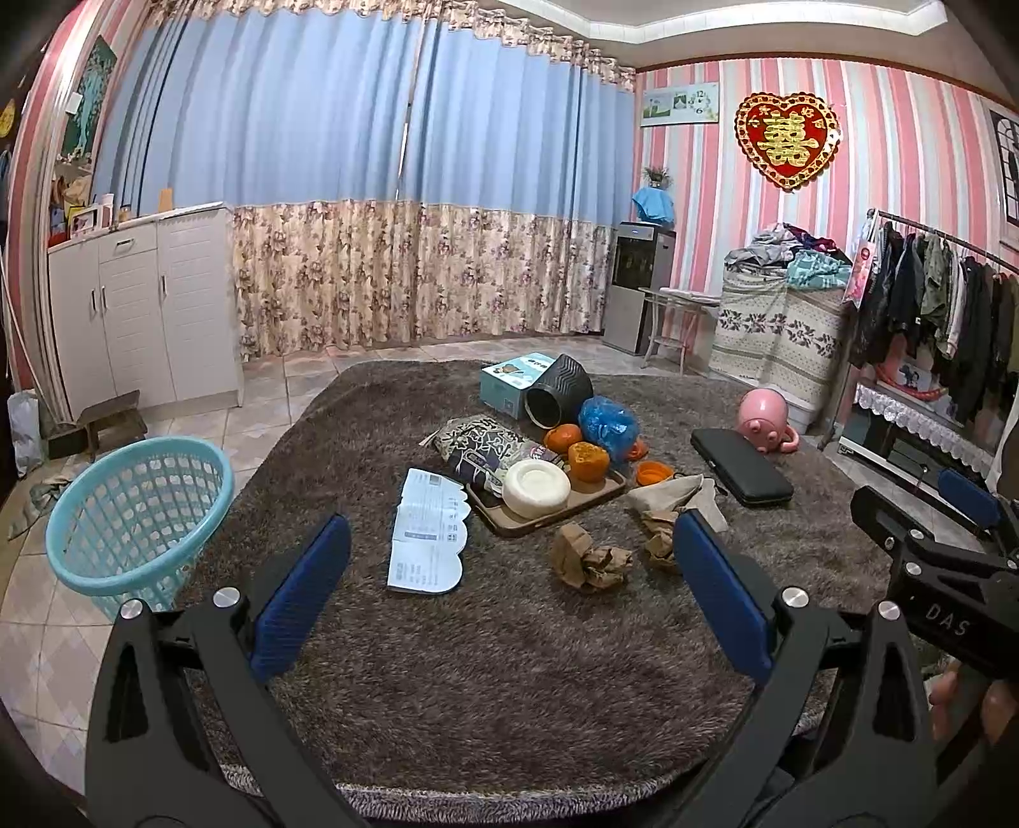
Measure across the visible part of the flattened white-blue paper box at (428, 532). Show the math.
Physical span ≈ 5.5 cm
Endpoints: (392, 527), (467, 538)
Span in the image = √((467 − 392)² + (538 − 527)²) = 76 px
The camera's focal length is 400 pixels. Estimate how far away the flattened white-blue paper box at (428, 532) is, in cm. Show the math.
Distance from the camera = focal length × physical span / span in the image = 400 × 5.5 / 76 = 28.9 cm
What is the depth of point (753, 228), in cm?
213.8
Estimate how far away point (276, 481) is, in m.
0.317
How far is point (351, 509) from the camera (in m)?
0.304
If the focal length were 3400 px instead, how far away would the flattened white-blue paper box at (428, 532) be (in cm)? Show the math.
Distance from the camera = focal length × physical span / span in the image = 3400 × 5.5 / 76 = 246.1 cm
